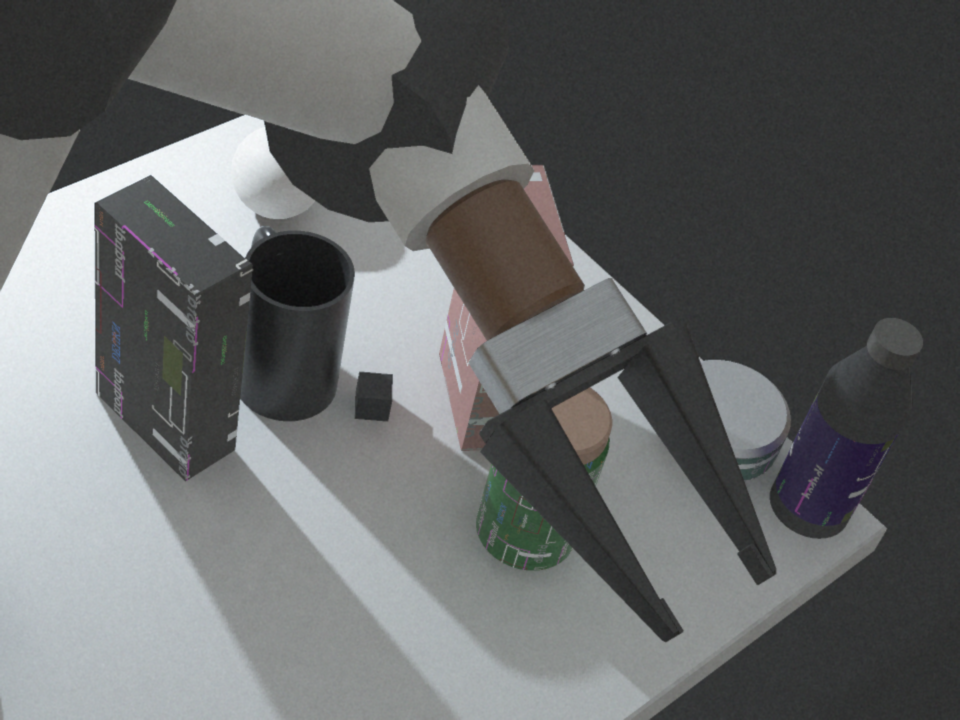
Tell me the distance from the camera to the mug at (292, 336).
=> The depth is 102.7 centimetres.
What depth would a depth sensor at the camera report for point (549, 253)?
=> Maybe 71.9 centimetres.
Guess how far the box at (169, 324) is from the lens.
=> It's roughly 95.7 centimetres from the lens.
Between the bottle at (847, 433) and point (302, 202), which is nearer the lens?
=> The bottle at (847, 433) is nearer.
